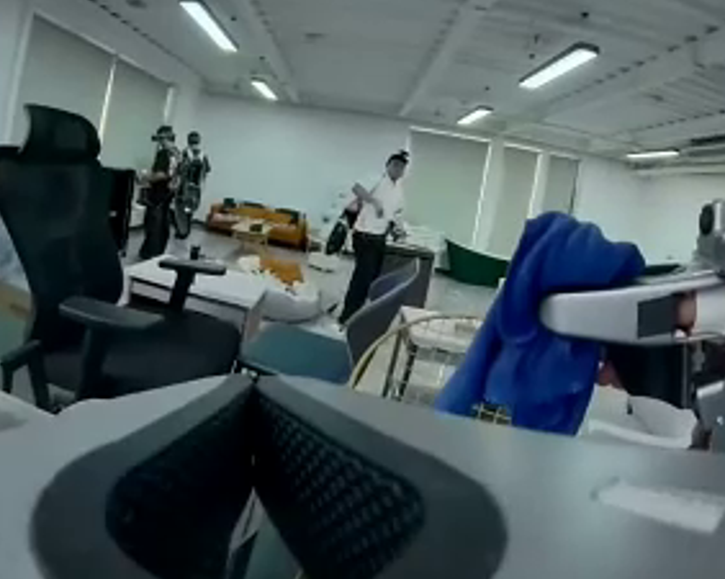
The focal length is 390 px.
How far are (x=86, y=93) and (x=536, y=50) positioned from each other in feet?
15.354

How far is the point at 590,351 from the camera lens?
0.231 meters

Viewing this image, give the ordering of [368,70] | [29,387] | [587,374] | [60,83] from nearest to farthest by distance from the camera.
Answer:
[587,374]
[29,387]
[60,83]
[368,70]

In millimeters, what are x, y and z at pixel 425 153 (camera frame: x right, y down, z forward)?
(895, -1771, 5117)

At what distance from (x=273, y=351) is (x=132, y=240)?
12.336ft

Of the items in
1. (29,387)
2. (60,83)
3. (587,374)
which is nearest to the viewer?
(587,374)

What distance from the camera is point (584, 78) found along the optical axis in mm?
3679

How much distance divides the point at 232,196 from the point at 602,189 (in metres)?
5.138

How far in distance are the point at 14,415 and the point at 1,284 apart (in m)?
2.619

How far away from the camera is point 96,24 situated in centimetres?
282.6

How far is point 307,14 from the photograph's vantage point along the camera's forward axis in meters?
2.944

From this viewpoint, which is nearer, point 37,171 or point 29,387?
point 29,387

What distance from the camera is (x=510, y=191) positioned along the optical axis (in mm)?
5309

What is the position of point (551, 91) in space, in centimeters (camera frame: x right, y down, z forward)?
(236.2, -218.4, 427.1)

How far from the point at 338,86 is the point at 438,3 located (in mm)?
2205

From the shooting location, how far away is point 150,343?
1.011 metres

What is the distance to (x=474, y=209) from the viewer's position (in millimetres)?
5334

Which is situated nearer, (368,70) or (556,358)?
(556,358)

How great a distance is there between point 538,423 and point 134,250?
4.471m

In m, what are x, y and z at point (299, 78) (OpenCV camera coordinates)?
(-0.676, -2.576, 4.298)

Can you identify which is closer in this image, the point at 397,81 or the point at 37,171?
the point at 37,171

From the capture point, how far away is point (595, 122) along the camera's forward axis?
4.636 metres

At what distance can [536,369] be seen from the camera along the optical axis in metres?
0.244
